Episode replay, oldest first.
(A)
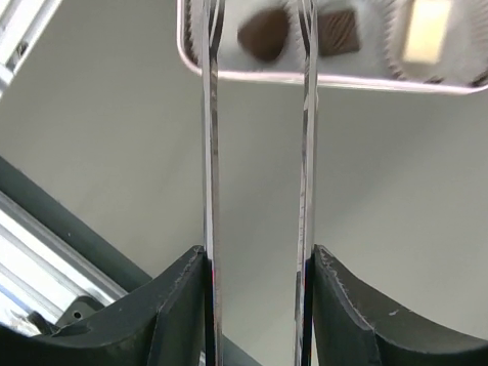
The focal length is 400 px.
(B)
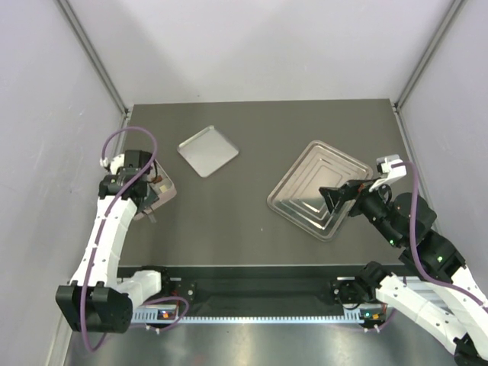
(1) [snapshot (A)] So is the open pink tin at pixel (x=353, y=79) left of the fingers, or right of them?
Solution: right
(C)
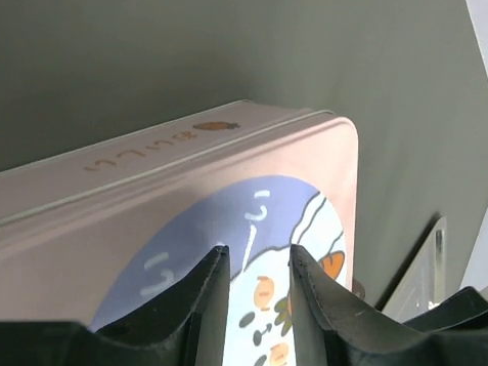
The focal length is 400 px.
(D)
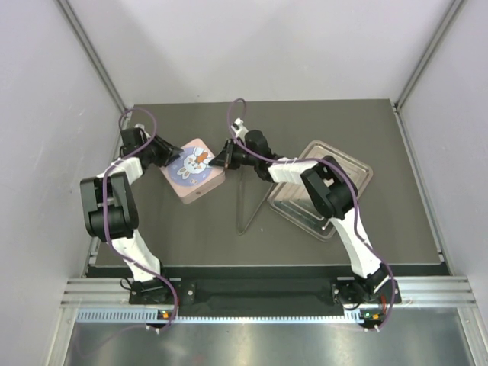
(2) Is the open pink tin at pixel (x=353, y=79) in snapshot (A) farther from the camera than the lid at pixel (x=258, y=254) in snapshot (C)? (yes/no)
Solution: yes
